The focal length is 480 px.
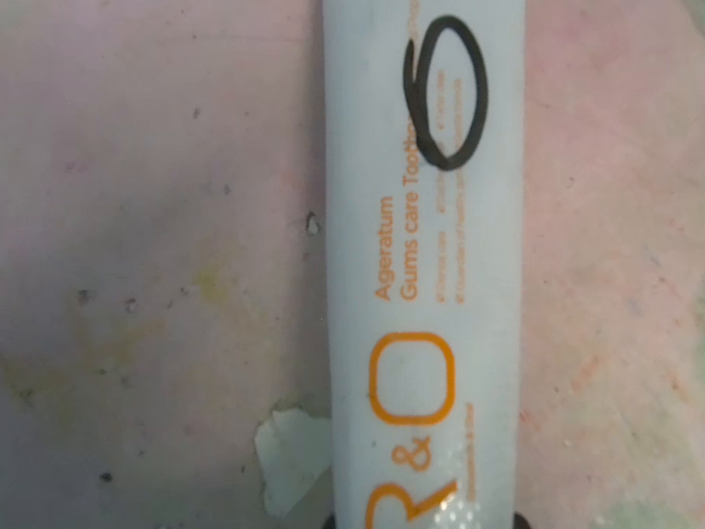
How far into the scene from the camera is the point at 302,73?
116mm

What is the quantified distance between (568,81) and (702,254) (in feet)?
0.156

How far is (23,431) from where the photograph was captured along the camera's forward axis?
11.4 cm

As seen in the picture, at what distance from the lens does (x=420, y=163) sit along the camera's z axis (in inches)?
3.51

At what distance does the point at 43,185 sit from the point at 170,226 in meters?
0.031

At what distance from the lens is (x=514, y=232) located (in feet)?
0.285

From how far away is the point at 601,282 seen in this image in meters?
0.098

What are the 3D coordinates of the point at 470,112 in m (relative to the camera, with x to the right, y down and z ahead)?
(0.024, -0.028, 0.090)

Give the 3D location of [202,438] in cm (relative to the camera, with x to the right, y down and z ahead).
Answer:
(-3.0, 3.4, 10.8)

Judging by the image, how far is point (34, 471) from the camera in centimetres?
11.3

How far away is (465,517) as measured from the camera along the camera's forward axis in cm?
7.7

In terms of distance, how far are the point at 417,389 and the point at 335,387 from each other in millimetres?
15

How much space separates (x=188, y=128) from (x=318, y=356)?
58mm

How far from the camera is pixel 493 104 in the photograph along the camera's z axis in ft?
0.294

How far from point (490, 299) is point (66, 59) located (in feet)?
0.368

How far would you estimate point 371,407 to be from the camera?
83mm

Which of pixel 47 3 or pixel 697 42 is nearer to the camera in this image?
pixel 697 42

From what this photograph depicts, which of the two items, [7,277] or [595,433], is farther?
[7,277]

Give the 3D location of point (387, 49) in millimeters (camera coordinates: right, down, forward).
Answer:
(8, -41, 94)

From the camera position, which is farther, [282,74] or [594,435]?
[282,74]
